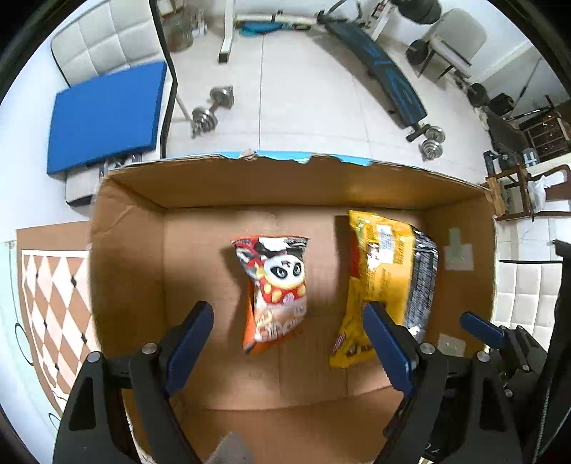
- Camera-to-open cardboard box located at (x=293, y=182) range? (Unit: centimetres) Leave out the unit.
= 15.0
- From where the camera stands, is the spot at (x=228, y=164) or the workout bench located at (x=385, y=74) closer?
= spot at (x=228, y=164)
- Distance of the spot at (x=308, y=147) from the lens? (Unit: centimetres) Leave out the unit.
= 99.8
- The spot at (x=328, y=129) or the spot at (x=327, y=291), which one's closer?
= spot at (x=327, y=291)
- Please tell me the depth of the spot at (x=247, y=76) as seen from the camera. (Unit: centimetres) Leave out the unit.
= 98.8
